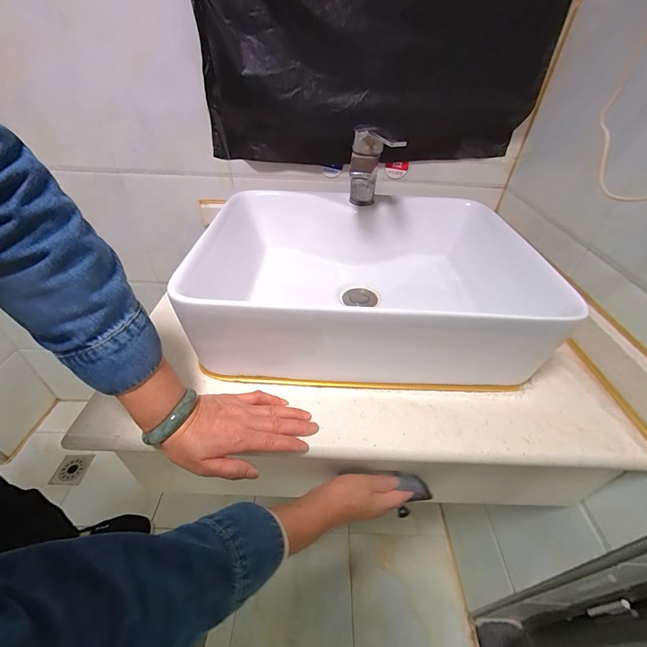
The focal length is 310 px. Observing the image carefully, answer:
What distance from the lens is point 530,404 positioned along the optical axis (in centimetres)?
41.0

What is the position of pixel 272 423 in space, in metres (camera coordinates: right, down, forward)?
(-0.057, 0.112, 0.349)

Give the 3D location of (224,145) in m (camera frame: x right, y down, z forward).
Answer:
(-0.208, -0.376, 0.656)

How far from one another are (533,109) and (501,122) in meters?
0.063

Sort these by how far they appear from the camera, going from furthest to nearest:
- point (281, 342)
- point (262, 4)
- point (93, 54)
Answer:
point (93, 54), point (262, 4), point (281, 342)

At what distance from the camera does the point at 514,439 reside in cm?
36.9

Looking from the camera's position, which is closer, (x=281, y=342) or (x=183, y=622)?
(x=183, y=622)

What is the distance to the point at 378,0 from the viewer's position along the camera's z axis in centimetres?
50.1

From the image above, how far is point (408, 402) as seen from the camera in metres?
0.403

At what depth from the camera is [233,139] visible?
2.124 feet

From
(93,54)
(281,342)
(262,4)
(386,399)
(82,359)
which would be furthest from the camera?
(93,54)

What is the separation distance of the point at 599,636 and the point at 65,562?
2.779 feet

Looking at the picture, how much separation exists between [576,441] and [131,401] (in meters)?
0.491

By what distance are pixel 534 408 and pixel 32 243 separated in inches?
21.43

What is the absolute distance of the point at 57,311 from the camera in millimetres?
250

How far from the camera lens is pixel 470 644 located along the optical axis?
75.7 centimetres

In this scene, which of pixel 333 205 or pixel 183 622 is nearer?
pixel 183 622

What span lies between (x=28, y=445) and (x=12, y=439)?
52mm

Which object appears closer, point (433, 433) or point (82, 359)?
point (82, 359)

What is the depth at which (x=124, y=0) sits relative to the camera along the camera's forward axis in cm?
51.7

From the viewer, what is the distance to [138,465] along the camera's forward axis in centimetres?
43.4

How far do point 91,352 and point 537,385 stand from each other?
0.528 meters

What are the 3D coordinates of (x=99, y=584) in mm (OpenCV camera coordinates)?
(-149, 173, 207)
